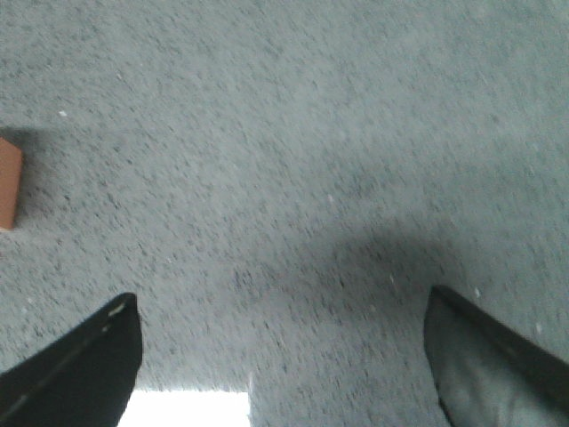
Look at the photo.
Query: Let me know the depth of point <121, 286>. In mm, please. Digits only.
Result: 302
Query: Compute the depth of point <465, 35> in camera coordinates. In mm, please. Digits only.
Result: 358
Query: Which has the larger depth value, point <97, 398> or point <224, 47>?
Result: point <224, 47>
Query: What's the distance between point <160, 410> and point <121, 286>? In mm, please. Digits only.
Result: 85
